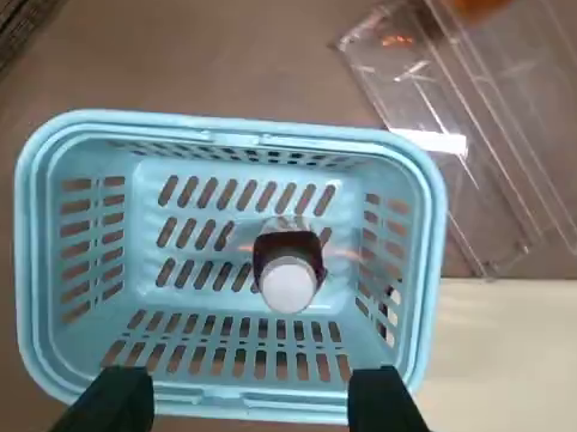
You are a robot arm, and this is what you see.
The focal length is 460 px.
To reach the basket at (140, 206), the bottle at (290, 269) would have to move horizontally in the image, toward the left.
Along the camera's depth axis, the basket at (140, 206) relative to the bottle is farther.
